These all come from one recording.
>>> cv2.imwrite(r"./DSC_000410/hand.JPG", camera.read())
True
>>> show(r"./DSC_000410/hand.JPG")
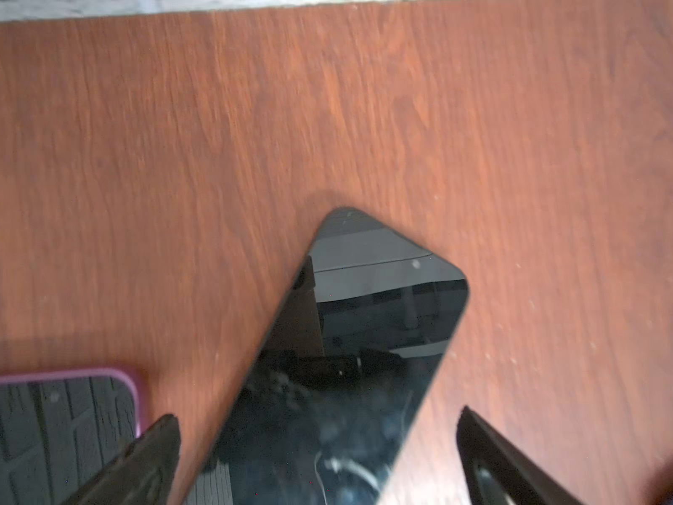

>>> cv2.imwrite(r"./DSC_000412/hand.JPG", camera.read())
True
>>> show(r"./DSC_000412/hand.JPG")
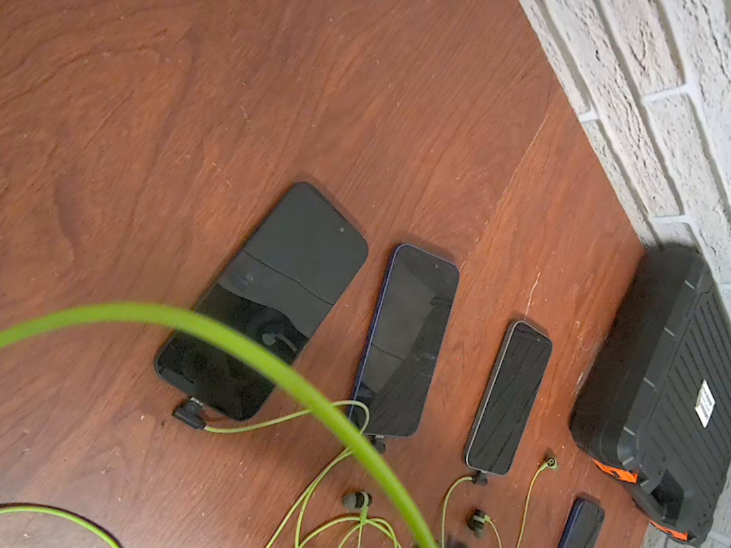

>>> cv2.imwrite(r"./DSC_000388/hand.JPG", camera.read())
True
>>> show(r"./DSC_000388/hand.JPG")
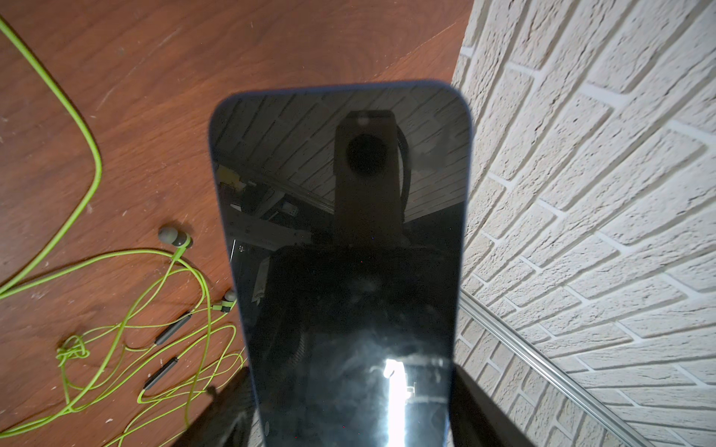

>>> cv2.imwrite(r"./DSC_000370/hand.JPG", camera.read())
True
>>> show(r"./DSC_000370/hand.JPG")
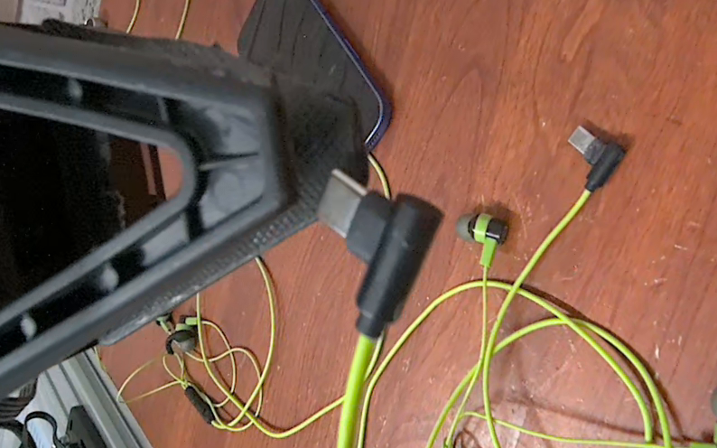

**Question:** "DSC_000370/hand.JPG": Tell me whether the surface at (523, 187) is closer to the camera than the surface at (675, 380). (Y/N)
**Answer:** N.

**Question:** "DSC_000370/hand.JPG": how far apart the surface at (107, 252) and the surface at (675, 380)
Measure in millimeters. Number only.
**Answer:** 202

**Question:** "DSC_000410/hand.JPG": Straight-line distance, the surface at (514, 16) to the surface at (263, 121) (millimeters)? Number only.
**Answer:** 149

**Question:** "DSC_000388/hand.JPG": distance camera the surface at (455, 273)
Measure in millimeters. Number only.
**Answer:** 68

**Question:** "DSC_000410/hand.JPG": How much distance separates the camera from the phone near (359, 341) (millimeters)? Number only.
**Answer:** 130

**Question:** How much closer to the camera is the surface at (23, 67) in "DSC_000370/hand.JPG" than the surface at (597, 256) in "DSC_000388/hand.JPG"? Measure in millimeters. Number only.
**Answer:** 340

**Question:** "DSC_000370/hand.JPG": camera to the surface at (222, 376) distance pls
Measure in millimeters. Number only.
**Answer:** 430

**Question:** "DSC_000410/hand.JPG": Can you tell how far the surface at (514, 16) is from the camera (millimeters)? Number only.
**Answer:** 164

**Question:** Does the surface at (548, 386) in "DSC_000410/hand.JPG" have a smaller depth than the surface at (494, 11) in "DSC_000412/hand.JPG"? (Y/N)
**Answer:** Y.

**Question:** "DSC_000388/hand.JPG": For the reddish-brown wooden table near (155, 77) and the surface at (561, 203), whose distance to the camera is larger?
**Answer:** surface at (561, 203)

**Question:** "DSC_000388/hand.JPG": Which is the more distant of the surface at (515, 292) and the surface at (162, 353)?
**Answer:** surface at (515, 292)

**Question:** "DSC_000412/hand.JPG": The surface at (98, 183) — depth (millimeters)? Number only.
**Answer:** 275

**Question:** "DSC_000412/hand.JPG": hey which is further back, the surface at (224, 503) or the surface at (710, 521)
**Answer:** surface at (710, 521)

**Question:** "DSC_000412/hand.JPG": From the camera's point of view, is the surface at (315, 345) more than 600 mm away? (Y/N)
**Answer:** N.

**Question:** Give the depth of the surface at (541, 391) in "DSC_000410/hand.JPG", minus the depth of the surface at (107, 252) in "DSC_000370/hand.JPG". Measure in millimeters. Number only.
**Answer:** 53

